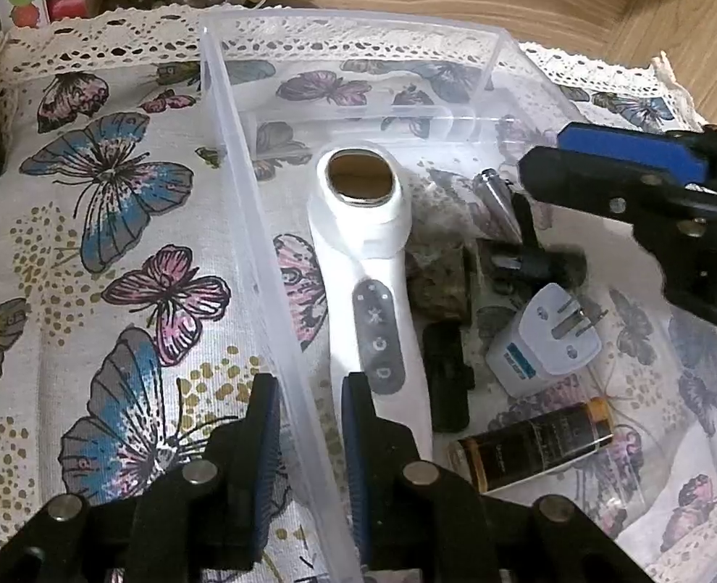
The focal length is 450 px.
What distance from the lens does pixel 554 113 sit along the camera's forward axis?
7.39 inches

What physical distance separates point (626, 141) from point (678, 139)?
22mm

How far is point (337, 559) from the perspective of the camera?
0.274 feet

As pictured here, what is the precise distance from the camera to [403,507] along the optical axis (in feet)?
0.247

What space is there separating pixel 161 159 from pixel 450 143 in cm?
16.3

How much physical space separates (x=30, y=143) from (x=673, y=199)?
0.289 m

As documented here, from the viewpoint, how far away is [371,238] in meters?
0.160

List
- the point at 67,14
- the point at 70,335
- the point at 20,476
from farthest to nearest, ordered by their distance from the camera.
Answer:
the point at 67,14
the point at 70,335
the point at 20,476

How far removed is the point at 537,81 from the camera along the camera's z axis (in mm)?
191

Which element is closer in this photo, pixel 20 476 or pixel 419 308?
pixel 20 476

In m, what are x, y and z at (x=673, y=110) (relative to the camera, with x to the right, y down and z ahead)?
(0.331, -0.179, 0.347)

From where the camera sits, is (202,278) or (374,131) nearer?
(202,278)

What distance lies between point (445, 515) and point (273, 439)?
4.4 cm

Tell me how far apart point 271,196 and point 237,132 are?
0.082 m

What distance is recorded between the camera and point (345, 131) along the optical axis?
237 millimetres

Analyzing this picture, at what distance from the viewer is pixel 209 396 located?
0.145 metres

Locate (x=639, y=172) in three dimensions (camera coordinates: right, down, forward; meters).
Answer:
(0.082, -0.033, 0.107)

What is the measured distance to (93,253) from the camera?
0.166m

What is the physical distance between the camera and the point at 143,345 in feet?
0.493

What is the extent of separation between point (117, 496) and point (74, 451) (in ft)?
0.075

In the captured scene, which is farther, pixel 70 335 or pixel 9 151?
pixel 9 151

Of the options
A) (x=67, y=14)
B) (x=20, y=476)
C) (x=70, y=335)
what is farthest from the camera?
(x=67, y=14)

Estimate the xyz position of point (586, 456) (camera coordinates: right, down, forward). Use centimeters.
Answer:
(9.6, 6.8, 15.9)
